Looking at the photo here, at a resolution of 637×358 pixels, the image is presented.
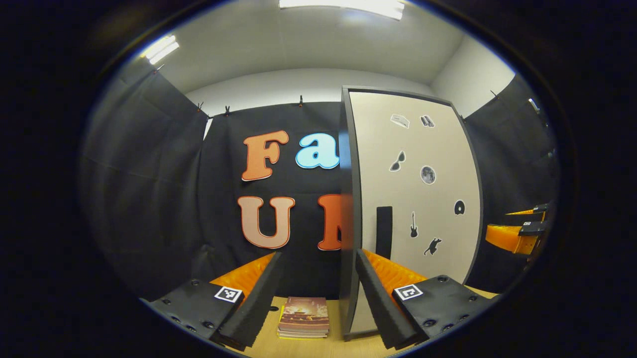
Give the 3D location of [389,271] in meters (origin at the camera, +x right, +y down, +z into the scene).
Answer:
(0.055, 0.080, 0.094)

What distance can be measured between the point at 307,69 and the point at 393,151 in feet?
6.240

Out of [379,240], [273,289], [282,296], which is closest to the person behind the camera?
[273,289]

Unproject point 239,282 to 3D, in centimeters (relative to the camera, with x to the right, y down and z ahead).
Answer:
(-5.5, 8.2, 7.9)

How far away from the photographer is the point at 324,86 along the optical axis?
1464 millimetres

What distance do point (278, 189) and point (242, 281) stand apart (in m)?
0.717

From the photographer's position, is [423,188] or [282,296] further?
[282,296]

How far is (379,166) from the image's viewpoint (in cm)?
31.3

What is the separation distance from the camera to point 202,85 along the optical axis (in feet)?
5.184

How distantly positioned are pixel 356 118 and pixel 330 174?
46.1cm

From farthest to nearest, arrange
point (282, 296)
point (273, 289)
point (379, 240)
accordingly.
point (282, 296)
point (379, 240)
point (273, 289)

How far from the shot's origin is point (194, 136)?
0.721 meters

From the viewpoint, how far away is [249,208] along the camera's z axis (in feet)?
2.514

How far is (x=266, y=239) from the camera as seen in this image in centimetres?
73.5

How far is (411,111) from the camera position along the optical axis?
13.10 inches

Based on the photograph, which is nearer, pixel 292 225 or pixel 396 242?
pixel 396 242

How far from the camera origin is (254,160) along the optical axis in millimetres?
827

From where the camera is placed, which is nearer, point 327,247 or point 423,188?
point 423,188

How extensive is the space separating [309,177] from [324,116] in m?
0.449

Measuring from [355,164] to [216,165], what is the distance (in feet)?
2.741

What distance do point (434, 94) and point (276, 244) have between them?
2.729m

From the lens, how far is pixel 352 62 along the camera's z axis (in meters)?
1.442

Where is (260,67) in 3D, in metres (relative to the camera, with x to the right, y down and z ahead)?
(-0.760, -1.694, 1.489)
